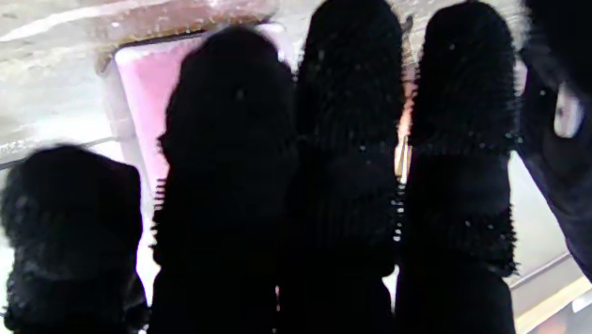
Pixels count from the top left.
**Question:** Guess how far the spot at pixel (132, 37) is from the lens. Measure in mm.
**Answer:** 146 millimetres

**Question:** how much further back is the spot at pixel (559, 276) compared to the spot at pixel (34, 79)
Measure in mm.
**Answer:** 653 millimetres

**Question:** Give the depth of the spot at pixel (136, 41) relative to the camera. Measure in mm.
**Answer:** 153 millimetres

